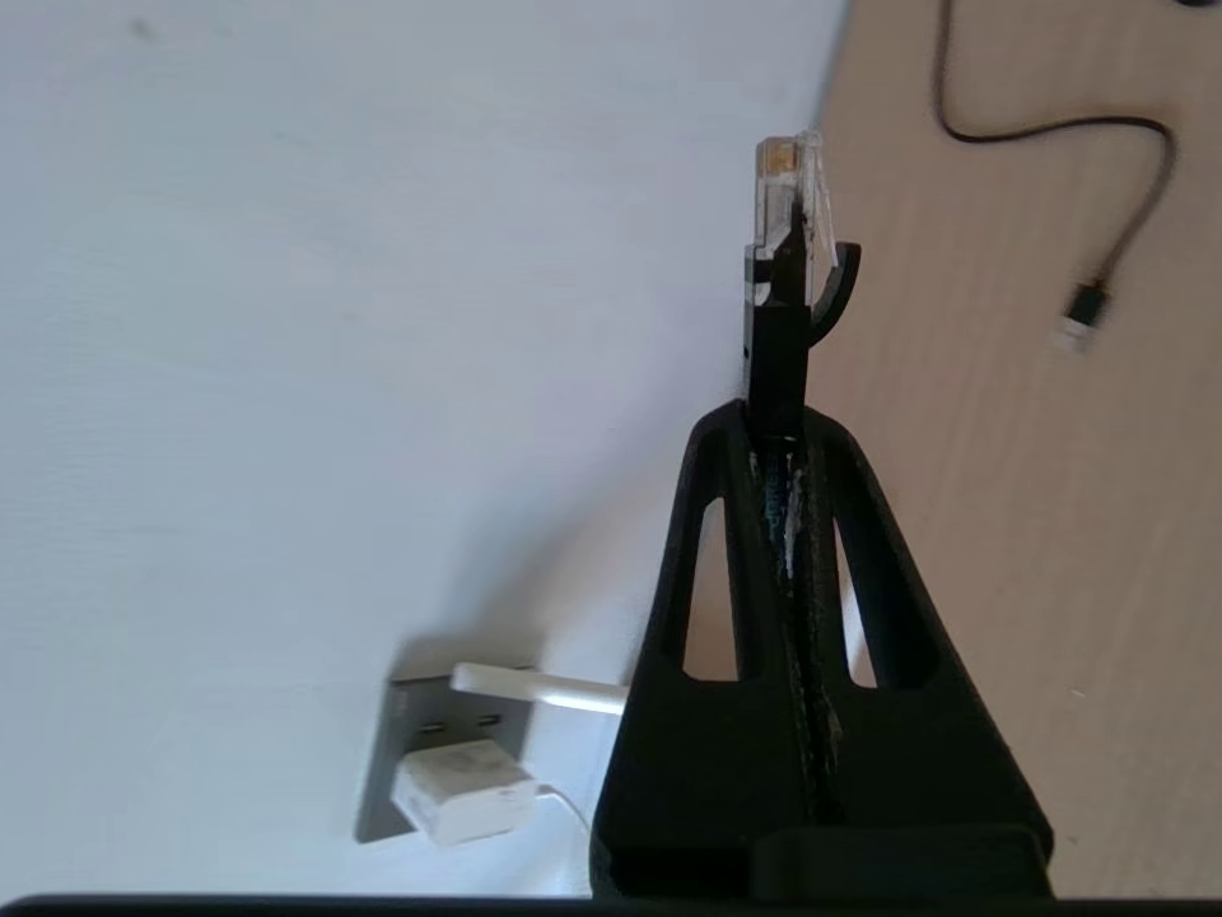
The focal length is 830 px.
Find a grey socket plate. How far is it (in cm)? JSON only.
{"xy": [434, 717], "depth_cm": 42.4}
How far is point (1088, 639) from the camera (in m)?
0.360
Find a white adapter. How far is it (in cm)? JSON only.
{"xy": [462, 791], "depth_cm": 40.6}
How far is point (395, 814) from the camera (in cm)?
42.6
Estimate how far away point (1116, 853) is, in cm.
34.3
